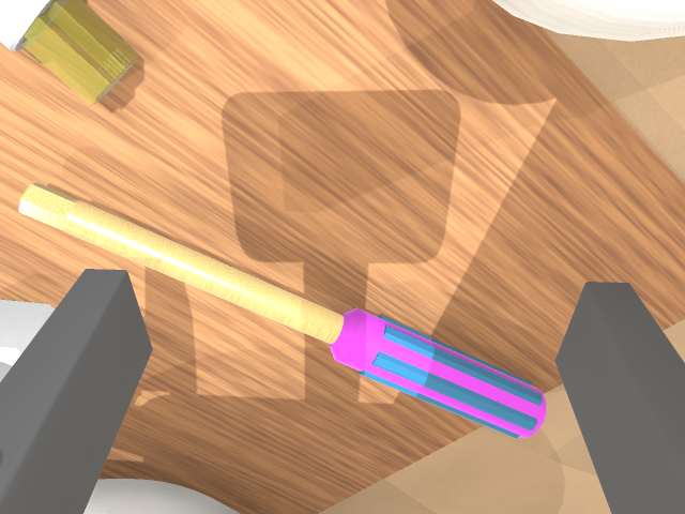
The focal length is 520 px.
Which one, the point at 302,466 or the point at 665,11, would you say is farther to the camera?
the point at 302,466

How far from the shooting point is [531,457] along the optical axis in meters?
0.179

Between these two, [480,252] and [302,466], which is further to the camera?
[302,466]

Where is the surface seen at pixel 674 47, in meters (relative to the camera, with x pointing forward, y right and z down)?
(0.096, 0.061, -0.038)

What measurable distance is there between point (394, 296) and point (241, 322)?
0.044m

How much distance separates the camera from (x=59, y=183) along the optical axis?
0.403 feet

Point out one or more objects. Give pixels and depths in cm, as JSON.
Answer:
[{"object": "screwdriver", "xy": [346, 334], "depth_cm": 13.0}, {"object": "plug", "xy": [67, 43], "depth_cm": 9.1}]

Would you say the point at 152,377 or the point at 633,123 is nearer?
the point at 633,123

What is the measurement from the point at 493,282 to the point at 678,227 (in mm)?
42

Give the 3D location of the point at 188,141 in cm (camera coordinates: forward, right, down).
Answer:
(11.4, -3.3, -2.5)

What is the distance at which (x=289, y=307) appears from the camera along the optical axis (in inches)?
5.03

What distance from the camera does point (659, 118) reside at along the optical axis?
104 millimetres

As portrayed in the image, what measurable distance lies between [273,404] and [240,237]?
0.219 feet

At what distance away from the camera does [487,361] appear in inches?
5.90

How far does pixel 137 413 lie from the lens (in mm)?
179

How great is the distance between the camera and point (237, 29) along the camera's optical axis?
9.9 centimetres

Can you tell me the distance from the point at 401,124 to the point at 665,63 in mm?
50

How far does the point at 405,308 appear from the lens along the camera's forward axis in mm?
140
